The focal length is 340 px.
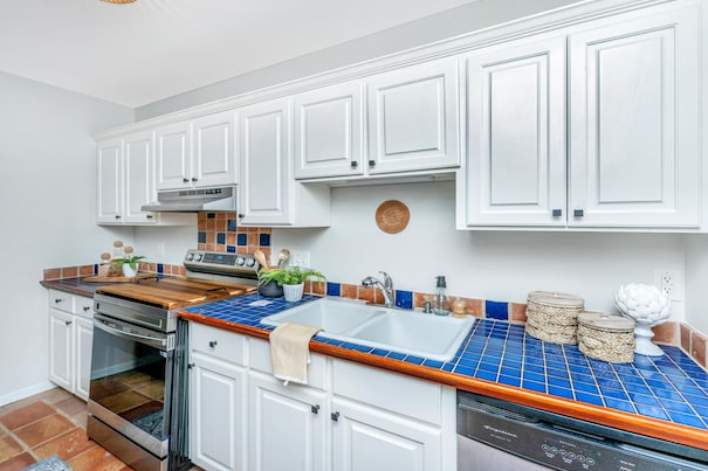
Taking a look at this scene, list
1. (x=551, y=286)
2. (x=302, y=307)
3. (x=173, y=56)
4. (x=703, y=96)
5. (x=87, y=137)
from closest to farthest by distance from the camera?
(x=703, y=96), (x=551, y=286), (x=302, y=307), (x=173, y=56), (x=87, y=137)

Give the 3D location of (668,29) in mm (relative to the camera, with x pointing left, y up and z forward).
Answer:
(-1014, 665, 1102)

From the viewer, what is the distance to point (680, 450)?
84 centimetres

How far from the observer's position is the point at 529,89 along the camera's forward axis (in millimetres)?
1294

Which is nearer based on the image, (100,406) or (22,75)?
(100,406)

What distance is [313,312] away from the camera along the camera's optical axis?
194 centimetres

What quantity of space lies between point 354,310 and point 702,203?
1.47m

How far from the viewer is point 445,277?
5.79 ft

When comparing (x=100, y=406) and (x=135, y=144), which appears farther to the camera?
(x=135, y=144)

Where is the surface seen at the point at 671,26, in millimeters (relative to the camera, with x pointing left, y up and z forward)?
(-1019, 674, 1099)

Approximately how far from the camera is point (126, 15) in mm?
1799

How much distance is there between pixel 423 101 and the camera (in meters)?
1.49

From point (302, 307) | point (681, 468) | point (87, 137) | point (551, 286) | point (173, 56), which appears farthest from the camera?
point (87, 137)

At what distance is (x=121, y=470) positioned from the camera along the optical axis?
1.87m

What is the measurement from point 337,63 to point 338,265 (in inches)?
51.4

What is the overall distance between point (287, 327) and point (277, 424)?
1.43ft

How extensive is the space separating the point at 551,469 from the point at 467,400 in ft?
0.86

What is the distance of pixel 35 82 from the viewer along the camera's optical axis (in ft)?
8.44

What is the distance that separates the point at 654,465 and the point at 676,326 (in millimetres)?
755

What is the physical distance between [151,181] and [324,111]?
1.60 m

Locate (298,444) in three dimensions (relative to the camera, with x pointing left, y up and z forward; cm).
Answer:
(23, -88, 143)

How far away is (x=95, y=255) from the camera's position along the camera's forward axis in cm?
297

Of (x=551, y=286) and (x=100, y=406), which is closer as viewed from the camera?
(x=551, y=286)
